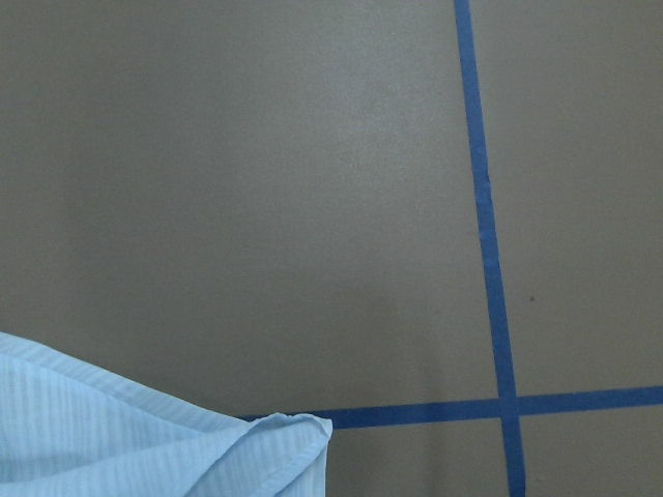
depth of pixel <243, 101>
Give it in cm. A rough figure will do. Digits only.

28

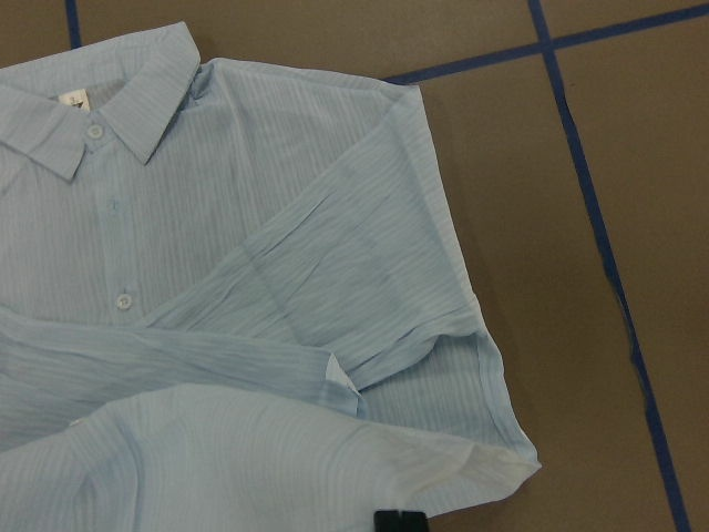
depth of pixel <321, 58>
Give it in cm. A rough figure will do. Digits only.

44

